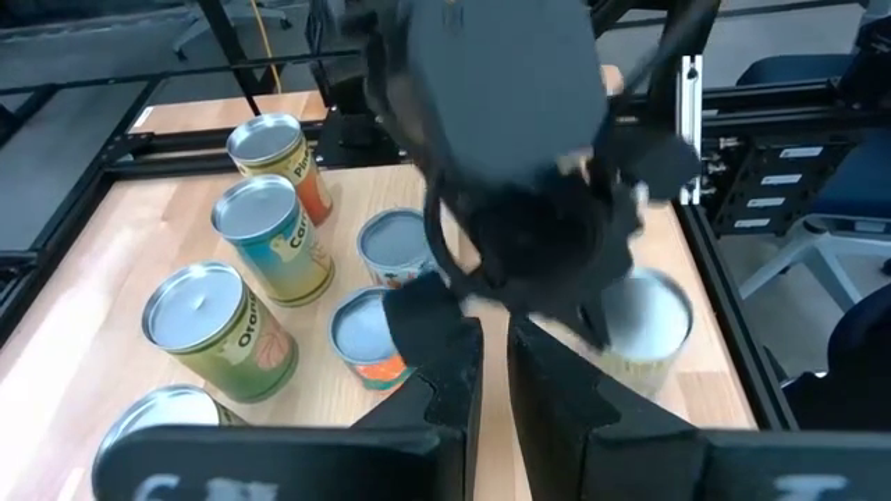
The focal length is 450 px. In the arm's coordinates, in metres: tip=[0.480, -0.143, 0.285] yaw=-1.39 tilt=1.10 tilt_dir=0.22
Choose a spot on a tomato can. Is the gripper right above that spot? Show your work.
Tomato can: pixel (267, 146)
Spot straight below the gripper: below the image
Error right in the image ≈ -0.182 m
Error up in the image ≈ 0.279 m
Image right, in the arm's axes = (cos(yaw), sin(yaw)) = (cos(-1.39), sin(-1.39)) = (0.180, -0.984)
Image up, in the arm's axes = (-sin(yaw), cos(yaw)) = (0.984, 0.180)
Move = error right × image right + error up × image up = -0.182 × (0.180, -0.984) + 0.279 × (0.984, 0.180) = (0.242, 0.229) m
Target = tip + move = (0.480, -0.143) + (0.242, 0.229) = (0.722, 0.086) m
Distance to move = √(0.242² + 0.229²) = 0.333 m
Lined up (within 0.02 m)? 0.333 ≥ 0.02, so no
